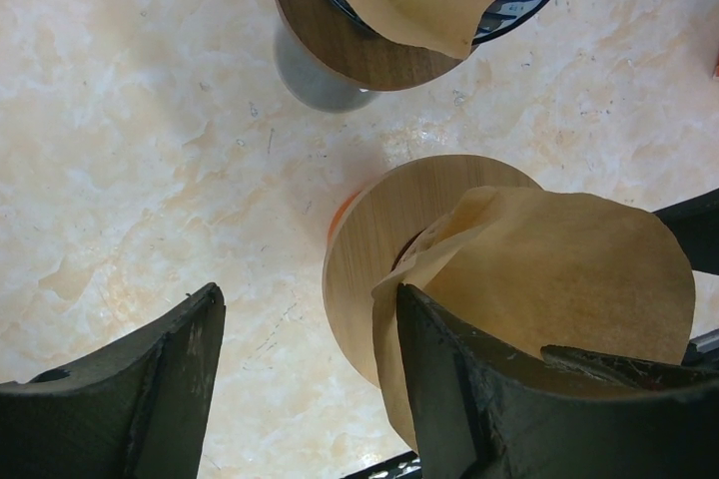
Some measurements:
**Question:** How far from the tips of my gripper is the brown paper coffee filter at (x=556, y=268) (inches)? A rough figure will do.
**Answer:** 4 in

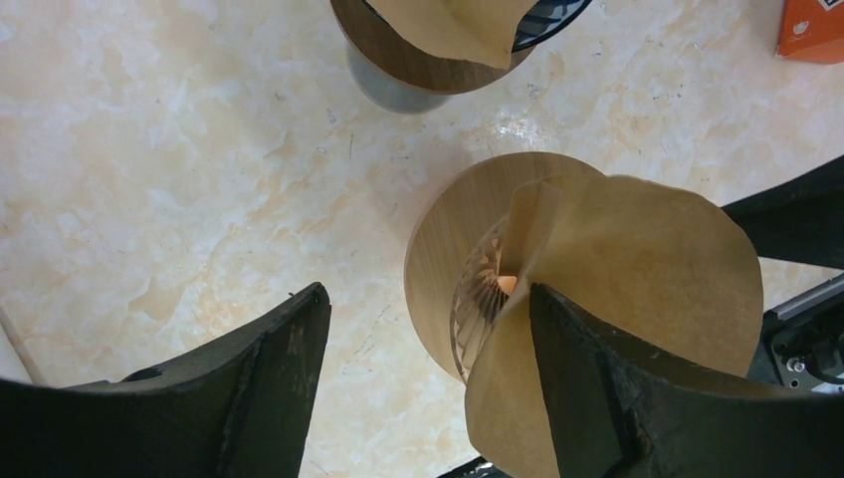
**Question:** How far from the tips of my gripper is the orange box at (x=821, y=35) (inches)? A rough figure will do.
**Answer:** 15 in

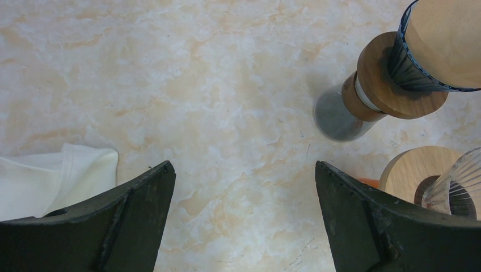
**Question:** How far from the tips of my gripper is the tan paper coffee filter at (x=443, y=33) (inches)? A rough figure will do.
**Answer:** 7 in

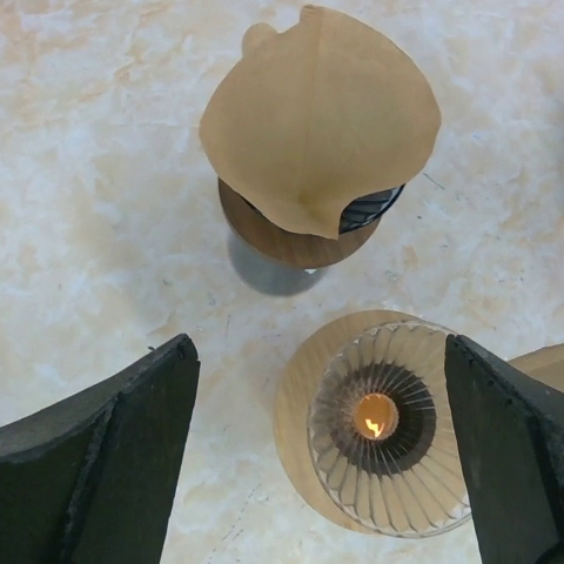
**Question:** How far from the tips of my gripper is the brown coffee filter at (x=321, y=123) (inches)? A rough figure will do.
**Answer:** 7 in

